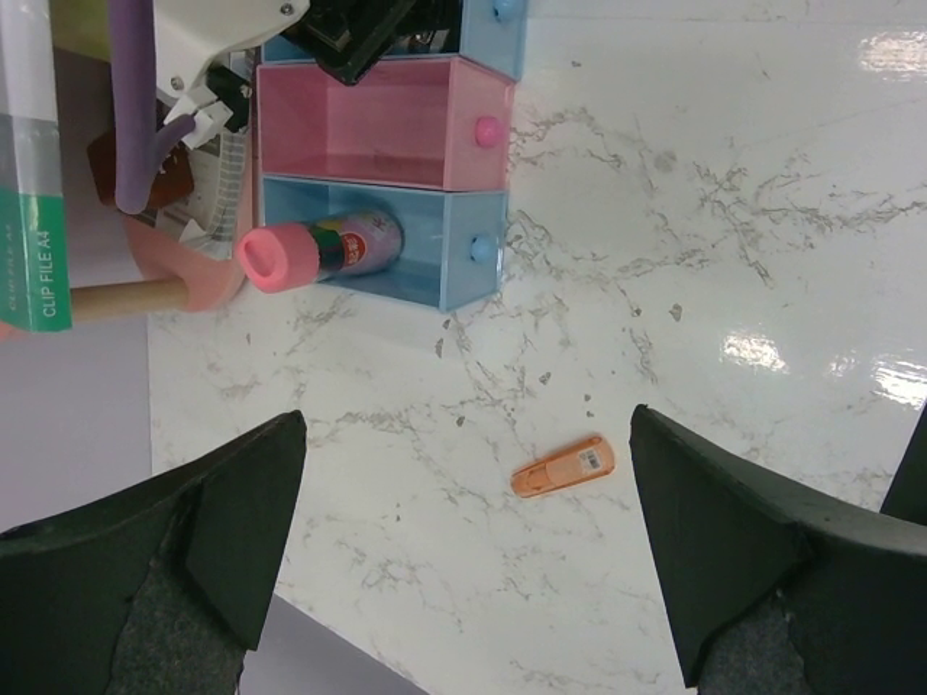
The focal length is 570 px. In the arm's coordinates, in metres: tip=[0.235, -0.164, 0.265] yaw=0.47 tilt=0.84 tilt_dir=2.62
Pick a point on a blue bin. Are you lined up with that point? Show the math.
Blue bin: at (449, 267)
Spot straight below the gripper: (678, 308)
Error right in the picture ~ -0.122 m
Error up in the picture ~ 0.026 m
Picture right, in the arm's axes = (cos(yaw), sin(yaw)) = (cos(0.47), sin(0.47)) = (0.892, 0.453)
Picture up, in the arm's axes = (-sin(yaw), cos(yaw)) = (-0.453, 0.892)
Move = error right * picture right + error up * picture up = -0.122 * (0.892, 0.453) + 0.026 * (-0.453, 0.892) = (-0.121, -0.032) m
Goal = tip + move = (0.235, -0.164) + (-0.121, -0.032) = (0.114, -0.196) m
Length of the move = sqrt((-0.121)**2 + (-0.032)**2) = 0.125 m
Lined up (within 0.02 m)? 0.125 >= 0.02, so no
